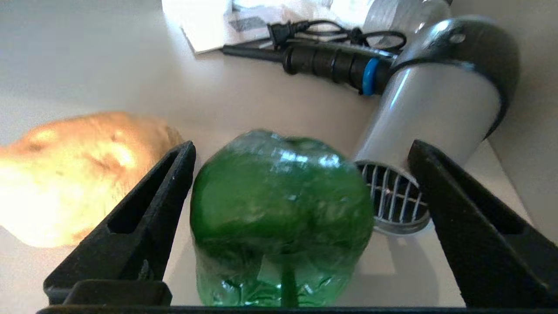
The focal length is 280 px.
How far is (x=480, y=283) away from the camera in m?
0.081

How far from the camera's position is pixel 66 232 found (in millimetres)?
126

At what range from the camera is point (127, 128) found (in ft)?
0.467

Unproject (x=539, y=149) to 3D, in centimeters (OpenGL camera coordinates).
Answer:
(17.6, 0.6, -19.0)

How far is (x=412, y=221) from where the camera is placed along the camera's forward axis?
0.146m

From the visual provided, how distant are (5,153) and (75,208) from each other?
38 millimetres

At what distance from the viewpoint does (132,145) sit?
5.45 inches

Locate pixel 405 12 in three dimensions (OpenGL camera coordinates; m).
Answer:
(0.147, 0.171, -0.329)

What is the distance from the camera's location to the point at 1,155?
123 millimetres

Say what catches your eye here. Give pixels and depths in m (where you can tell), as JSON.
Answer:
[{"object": "glossy green bell pepper", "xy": [279, 205]}, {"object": "silver hair dryer", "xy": [431, 108], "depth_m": 0.160}, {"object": "potato", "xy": [83, 175], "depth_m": 0.127}]

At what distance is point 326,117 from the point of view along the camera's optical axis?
251 millimetres

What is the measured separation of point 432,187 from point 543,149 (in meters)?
0.145

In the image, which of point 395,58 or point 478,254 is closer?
point 478,254

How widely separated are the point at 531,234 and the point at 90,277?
0.112 m

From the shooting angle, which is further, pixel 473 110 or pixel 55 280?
pixel 473 110

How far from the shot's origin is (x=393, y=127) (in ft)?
0.508

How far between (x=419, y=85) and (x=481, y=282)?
126mm

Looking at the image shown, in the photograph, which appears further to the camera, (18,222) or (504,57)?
(504,57)
